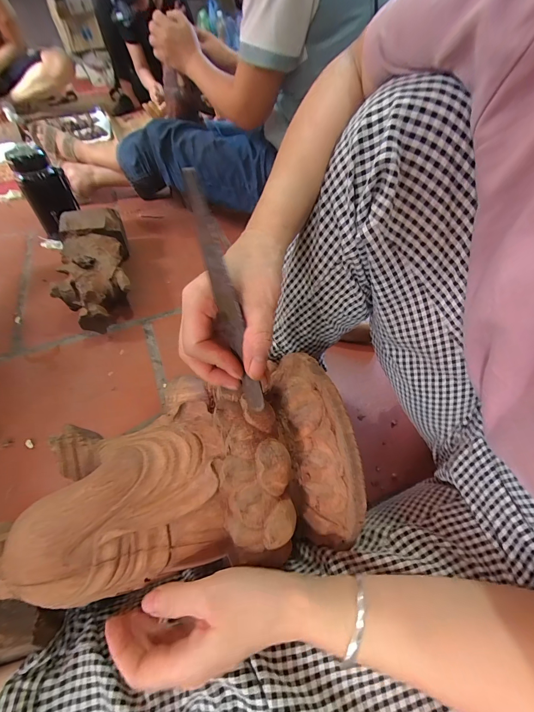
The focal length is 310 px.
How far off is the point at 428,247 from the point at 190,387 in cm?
24.5

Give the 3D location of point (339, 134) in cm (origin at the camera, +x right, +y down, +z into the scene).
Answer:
(6.3, -19.2, 26.6)

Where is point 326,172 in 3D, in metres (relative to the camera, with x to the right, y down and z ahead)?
(0.052, -0.162, 0.270)

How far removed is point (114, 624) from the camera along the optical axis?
9.44 inches

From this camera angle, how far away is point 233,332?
0.753 ft

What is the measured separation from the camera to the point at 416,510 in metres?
0.330

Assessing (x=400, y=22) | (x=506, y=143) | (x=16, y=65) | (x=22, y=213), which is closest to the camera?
(x=506, y=143)

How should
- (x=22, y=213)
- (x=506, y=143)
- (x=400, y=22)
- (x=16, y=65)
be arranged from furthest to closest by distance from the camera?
(x=16, y=65)
(x=22, y=213)
(x=400, y=22)
(x=506, y=143)

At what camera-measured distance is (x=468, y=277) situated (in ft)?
0.837

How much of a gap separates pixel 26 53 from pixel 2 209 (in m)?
0.789

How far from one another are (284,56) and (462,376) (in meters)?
0.613

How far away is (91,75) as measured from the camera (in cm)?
157.8

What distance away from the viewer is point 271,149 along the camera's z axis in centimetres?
72.2

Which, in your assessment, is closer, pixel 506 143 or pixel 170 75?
pixel 506 143

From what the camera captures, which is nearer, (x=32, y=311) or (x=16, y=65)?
(x=32, y=311)

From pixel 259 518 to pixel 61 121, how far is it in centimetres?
180.3

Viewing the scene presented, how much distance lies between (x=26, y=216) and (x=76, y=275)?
1.554ft

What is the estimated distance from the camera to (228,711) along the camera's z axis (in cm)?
23.1

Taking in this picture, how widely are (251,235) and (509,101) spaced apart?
175 mm

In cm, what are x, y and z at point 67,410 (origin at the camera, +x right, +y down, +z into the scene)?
(-34.2, 9.4, 52.5)

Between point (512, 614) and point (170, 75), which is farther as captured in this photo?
point (170, 75)

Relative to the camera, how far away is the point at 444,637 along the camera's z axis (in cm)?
21.5

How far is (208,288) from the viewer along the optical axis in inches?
8.71
